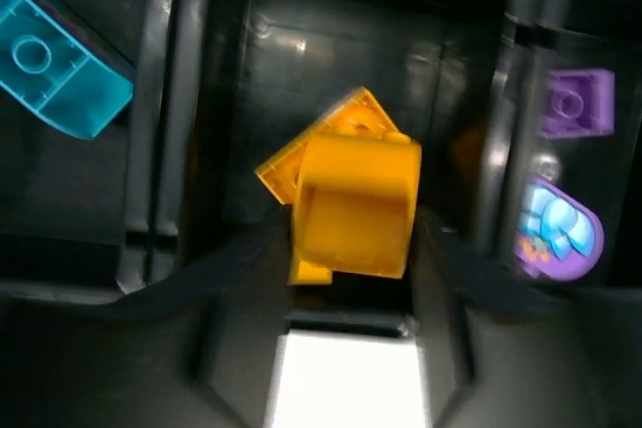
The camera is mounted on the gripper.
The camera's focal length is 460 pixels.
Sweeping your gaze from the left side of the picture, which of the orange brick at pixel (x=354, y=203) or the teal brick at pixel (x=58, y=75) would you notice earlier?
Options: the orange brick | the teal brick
the teal brick
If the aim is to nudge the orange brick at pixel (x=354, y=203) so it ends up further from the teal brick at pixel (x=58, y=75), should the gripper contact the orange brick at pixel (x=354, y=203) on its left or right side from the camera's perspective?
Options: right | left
left
